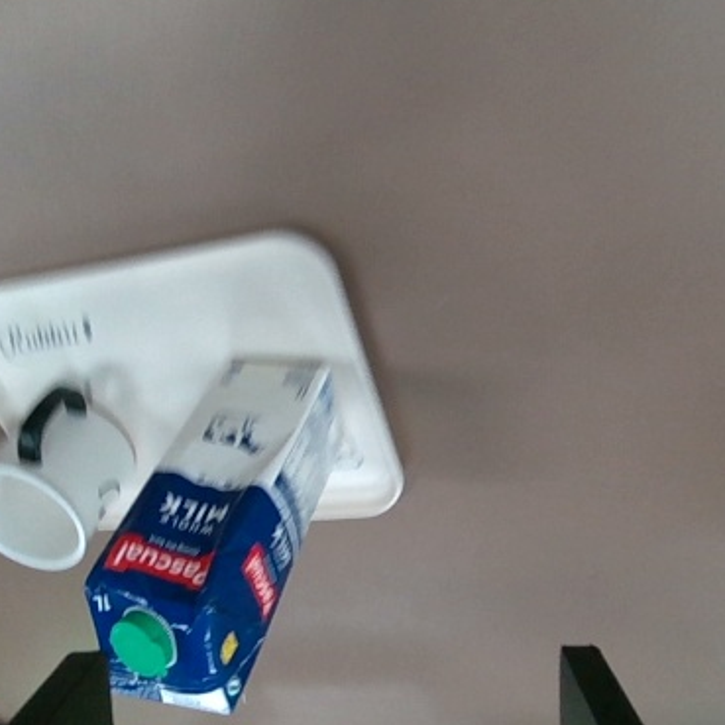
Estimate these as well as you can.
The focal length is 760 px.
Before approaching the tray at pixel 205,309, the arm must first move 4.1 in to the left and 2.7 in up.
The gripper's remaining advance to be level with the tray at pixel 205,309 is 13.7 in.
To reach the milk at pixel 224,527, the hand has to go left.
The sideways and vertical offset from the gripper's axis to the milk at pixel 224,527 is 2.8 in to the left and 1.7 in down.
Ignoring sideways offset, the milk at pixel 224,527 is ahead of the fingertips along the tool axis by 9.0 in.
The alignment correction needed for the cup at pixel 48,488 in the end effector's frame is 8.3 in to the left and 2.0 in down.
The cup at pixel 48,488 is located 15.9 in from the end effector's fingertips.
